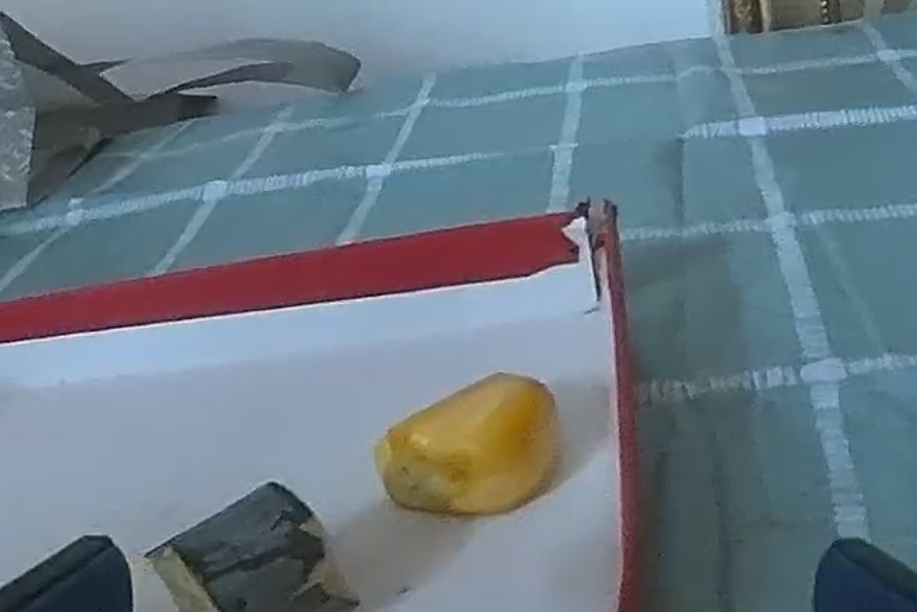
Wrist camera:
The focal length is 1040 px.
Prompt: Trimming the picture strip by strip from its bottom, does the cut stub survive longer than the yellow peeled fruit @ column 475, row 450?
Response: no

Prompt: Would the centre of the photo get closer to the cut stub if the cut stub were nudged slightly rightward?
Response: yes

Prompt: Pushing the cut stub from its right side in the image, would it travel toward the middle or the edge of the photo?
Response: the edge

